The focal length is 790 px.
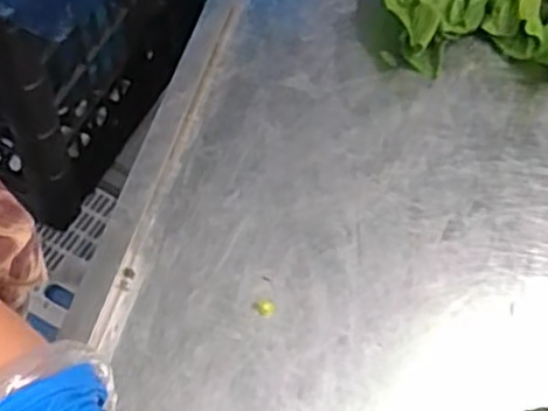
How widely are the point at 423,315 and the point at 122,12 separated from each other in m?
0.392

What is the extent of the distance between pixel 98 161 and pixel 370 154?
355mm

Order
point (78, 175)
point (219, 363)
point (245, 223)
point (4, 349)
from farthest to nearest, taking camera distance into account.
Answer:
point (78, 175) → point (245, 223) → point (219, 363) → point (4, 349)

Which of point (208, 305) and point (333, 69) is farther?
point (333, 69)

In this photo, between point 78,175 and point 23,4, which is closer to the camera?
point 23,4

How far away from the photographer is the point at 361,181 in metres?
0.525

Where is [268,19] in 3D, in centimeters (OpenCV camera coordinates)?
(-0.5, -13.7, 59.3)

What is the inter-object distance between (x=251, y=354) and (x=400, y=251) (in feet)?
0.384

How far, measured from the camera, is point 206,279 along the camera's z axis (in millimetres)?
479

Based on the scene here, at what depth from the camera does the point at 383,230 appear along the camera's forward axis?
50.8 cm

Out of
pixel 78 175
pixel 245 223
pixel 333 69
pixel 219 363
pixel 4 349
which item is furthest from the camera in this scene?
pixel 78 175

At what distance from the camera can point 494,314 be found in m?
0.482

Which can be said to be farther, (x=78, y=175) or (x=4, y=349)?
(x=78, y=175)

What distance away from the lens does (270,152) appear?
0.532 meters

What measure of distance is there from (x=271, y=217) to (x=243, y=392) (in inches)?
4.61

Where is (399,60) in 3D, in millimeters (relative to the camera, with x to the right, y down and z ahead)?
(90, -104, 577)

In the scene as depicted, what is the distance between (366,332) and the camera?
1.549ft

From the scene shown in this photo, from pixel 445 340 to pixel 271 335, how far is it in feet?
0.345

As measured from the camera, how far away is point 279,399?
0.447m

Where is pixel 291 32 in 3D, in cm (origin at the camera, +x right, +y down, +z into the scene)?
(1.3, -12.7, 58.9)

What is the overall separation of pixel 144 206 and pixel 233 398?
13.0 centimetres

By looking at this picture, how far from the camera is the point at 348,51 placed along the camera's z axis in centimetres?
57.9

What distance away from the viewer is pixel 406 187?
524 mm
